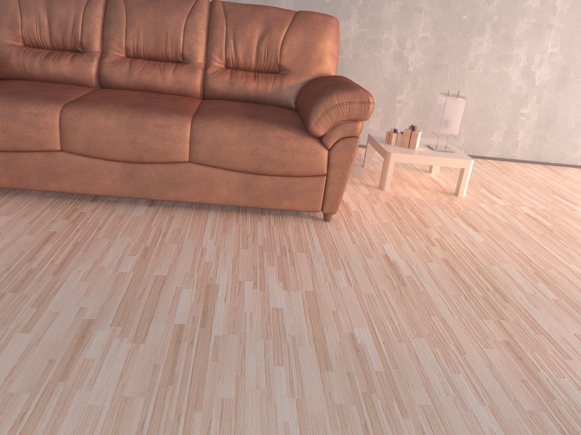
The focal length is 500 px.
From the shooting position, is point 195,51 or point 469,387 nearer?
point 469,387

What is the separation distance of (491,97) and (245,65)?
2.24 metres

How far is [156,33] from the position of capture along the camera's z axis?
8.94 feet

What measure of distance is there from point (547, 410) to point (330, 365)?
59cm

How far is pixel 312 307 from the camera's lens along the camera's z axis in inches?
67.5

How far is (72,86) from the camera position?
260 centimetres

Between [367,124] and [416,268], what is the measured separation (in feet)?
7.20

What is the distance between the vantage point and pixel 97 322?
1.50m

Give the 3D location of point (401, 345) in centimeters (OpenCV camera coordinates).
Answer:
(34, 40, 156)

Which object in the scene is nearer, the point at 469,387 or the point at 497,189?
the point at 469,387

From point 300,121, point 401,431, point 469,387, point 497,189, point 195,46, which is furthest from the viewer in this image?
point 497,189

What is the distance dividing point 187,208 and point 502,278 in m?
1.45

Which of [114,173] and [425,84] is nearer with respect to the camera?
[114,173]

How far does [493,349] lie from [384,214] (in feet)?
3.82

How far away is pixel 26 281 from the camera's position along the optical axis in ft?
5.47

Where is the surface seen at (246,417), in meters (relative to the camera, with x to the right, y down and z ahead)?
(-0.11, 0.48, 1.21)

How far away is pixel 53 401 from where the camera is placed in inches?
46.9

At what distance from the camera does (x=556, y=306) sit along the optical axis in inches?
75.6

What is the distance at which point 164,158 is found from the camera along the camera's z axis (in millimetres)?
2259

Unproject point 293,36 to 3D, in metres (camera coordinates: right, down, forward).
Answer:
(0.02, -1.01, 2.80)

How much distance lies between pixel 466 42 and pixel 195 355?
343 centimetres

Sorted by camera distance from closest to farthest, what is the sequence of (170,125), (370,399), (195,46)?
(370,399) → (170,125) → (195,46)

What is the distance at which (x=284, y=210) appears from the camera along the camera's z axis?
2.55 meters
